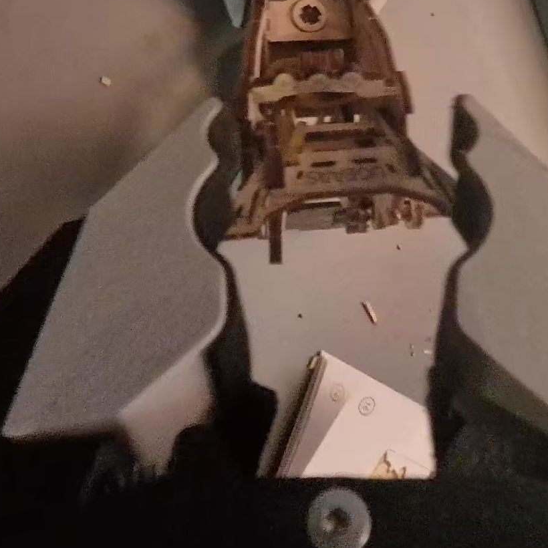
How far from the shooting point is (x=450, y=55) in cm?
24.4

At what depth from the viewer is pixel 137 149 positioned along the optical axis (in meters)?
0.17

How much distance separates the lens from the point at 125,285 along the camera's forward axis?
0.08 m

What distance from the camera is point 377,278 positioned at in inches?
9.05

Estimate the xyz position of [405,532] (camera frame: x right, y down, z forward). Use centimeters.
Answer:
(1.2, 2.3, 5.4)

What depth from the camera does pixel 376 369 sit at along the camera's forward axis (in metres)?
0.23

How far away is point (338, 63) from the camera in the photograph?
0.514 feet

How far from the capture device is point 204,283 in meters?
0.08

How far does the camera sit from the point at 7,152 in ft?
0.51

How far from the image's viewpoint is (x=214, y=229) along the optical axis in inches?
4.25

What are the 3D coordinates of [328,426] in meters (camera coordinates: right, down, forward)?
(0.022, 0.053, 0.215)
